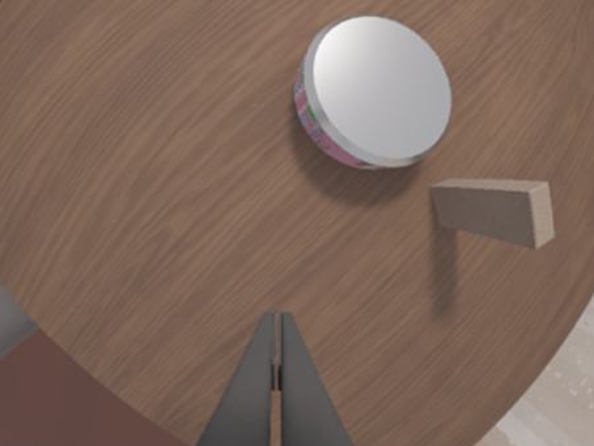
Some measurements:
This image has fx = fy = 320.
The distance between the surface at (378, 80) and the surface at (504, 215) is 0.089 m.
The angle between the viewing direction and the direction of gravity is 12 deg.
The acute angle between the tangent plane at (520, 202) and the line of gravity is 0 deg.
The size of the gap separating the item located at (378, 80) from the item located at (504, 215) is 0.026 m.
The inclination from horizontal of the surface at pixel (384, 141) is 0 deg.
